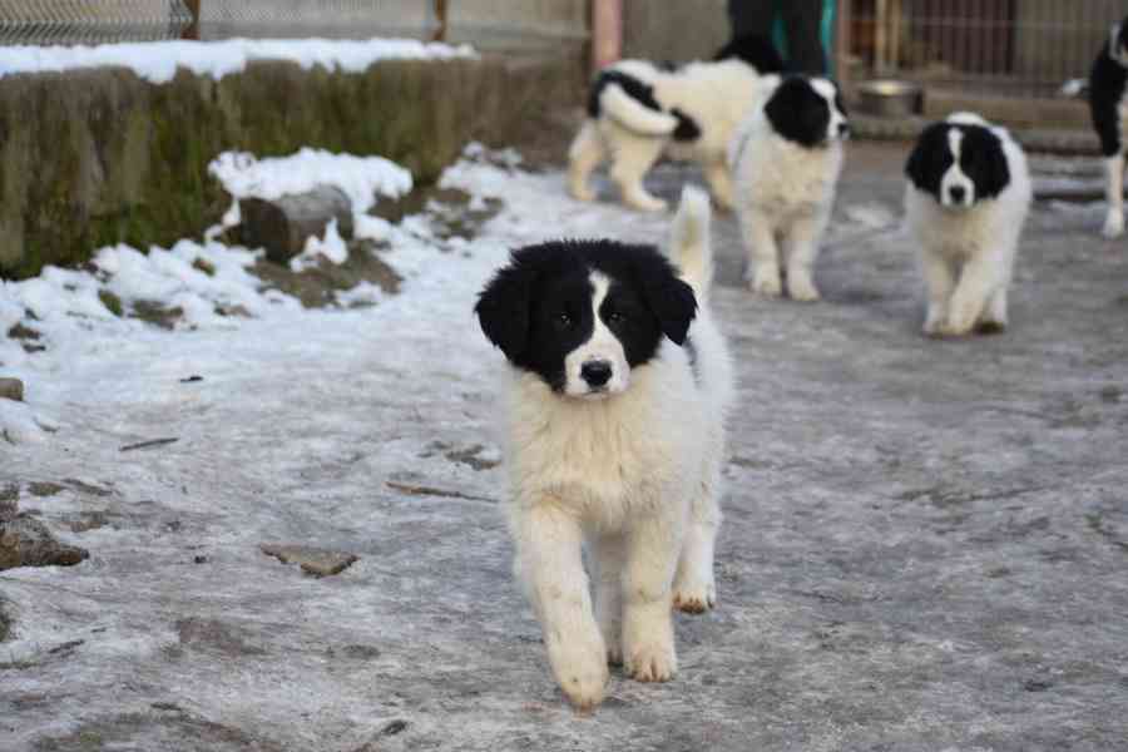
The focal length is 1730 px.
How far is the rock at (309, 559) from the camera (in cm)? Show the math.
Edges: (259, 547), (357, 560)
Real span ≈ 21.9 cm
Apparent span = √((357 − 259)² + (560 − 547)²) = 99 px
Distance from the camera = focal length × real span ÷ apparent span = 1730 × 21.9 ÷ 99 = 382.7 cm
